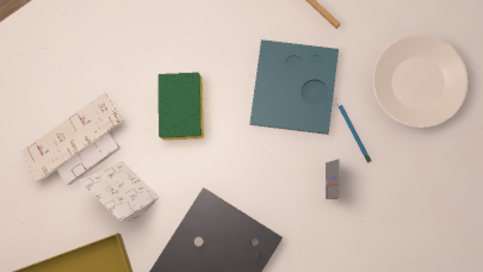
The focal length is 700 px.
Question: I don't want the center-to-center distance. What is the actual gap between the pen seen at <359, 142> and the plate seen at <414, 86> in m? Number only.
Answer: 0.056

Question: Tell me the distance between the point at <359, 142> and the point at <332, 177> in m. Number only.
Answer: 0.080

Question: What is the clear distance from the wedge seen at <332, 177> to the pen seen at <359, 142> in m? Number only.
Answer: 0.045

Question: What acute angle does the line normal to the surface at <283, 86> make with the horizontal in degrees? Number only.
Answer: 90

